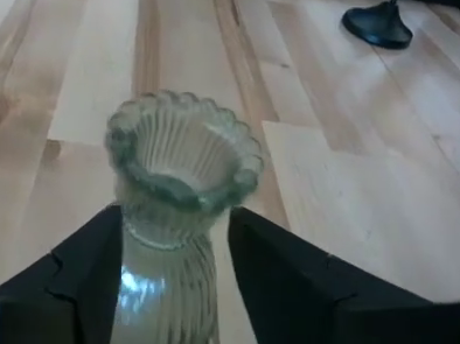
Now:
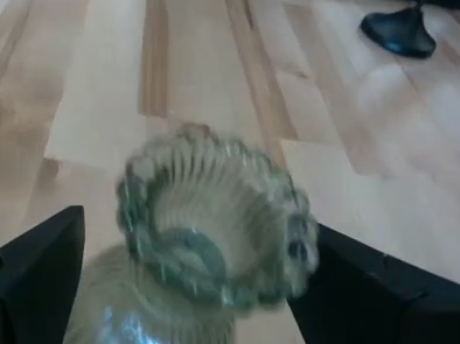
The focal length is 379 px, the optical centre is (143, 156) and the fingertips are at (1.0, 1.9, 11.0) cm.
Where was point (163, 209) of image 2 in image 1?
[144, 152]
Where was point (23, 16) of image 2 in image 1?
[26, 19]
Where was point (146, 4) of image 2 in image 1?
[138, 5]
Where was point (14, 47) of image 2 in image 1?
[18, 46]
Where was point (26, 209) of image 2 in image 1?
[34, 183]
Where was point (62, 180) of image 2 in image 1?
[65, 157]
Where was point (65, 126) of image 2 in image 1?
[67, 113]
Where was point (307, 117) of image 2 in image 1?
[288, 102]
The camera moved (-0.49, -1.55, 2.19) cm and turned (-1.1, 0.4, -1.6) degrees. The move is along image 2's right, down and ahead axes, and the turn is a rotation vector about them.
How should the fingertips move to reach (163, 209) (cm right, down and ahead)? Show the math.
In image 1: (144, 152)
Lens distortion: small
Without the rotation = (144, 152) rotated by (1.1, -0.4, 1.6) degrees = (142, 145)
Shift in y = 145 - 209 = -64 px
Pixels from centre = 145 - 156 = -11 px
Depth = (focal length · move down - pixels from centre · move ahead) / shift = (379 · (-1.55) - (-11) · 2.19) / (-64) = (-587.45 - (-24.09)) / (-64) = -563.36 / (-64) = 8.8 cm
Right of the camera = (x - centre x) · depth / focal length = (163 - 143) · 8.8 / 379 = 0.5 cm
Down from the camera = (y - centre y) · depth / focal length = (209 - 156) · 8.8 / 379 = 1.2 cm
Offset = (right, down, depth) - fingertips = (0.5, 1.2, 8.8) - (1.0, 1.9, 11.0) = (-0.5, -0.7, -2.2) cm
Would the fingertips close on that exact spot? maybe
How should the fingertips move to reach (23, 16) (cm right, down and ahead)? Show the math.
In image 1: (26, 19)
Lens distortion: small
Without the rotation = (26, 19) rotated by (1.1, -0.4, 1.6) degrees = (26, 7)
Shift in y = 7 - 16 = -9 px, too small to triangulate
Estimated depth ≈ 26.7 cm
Right of the camera = (x - centre x) · depth / focal length = (23 - 143) · 26.7 / 379 = -8.5 cm
Down from the camera = (y - centre y) · depth / focal length = (16 - 156) · 26.7 / 379 = -9.9 cm
Offset = (right, down, depth) - fingertips = (-8.5, -9.9, 26.7) - (1.0, 1.9, 11.0) = (-9.5, -11.8, 15.7) cm
Would the fingertips close on that exact spot? no
